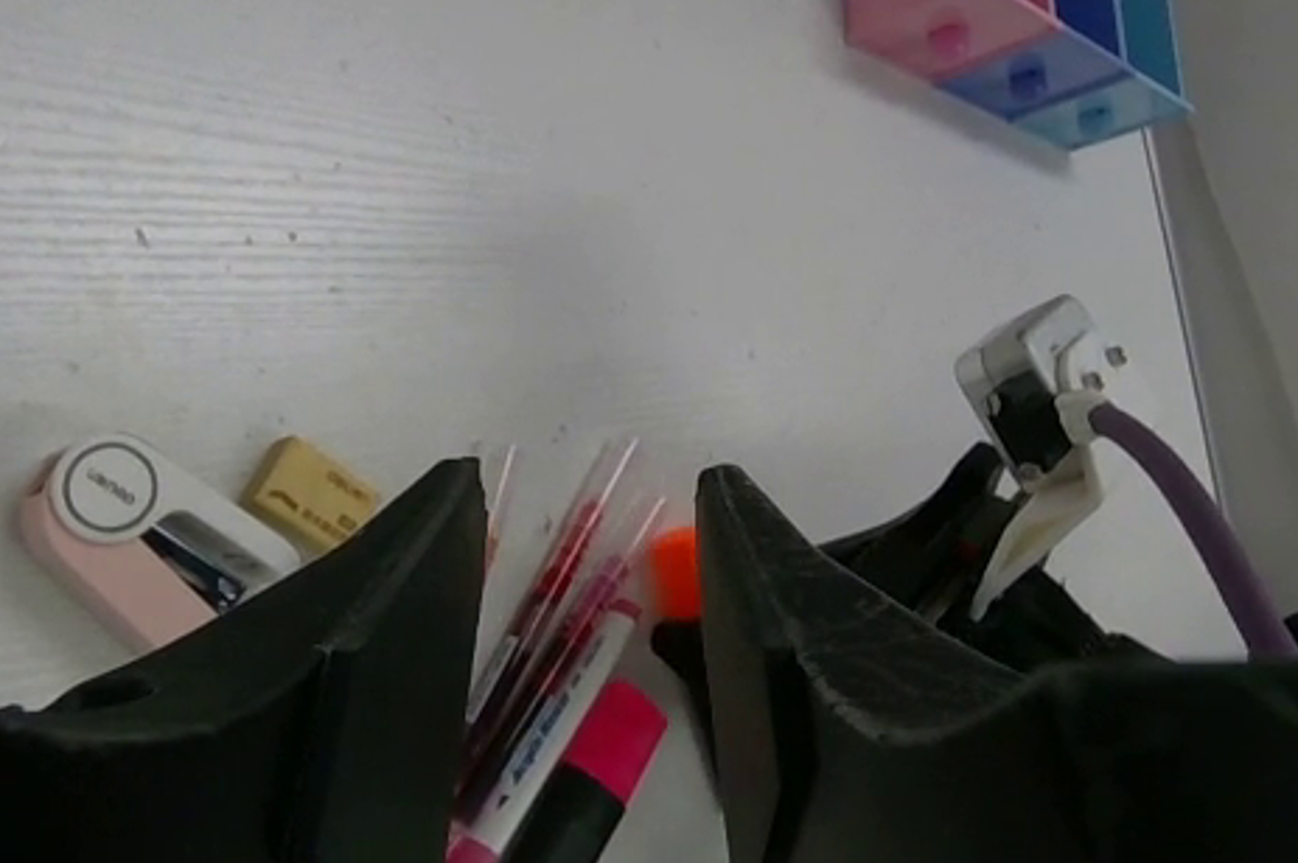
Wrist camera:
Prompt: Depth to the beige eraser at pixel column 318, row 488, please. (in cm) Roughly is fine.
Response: 30cm

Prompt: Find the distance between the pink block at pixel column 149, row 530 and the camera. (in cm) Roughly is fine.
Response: 26cm

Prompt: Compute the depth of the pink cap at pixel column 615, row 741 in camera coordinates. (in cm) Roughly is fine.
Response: 35cm

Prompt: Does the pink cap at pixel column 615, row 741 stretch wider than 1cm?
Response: yes

